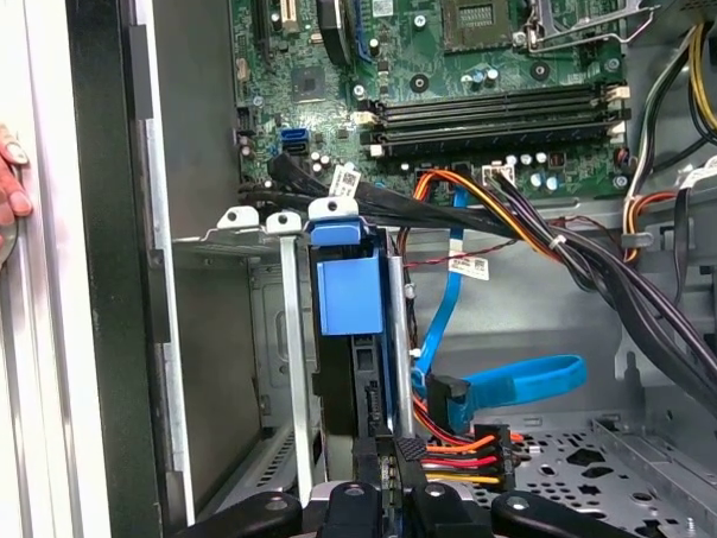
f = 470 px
When point 513,162 and point 116,513 are compared by camera distance, the farther is point 513,162.
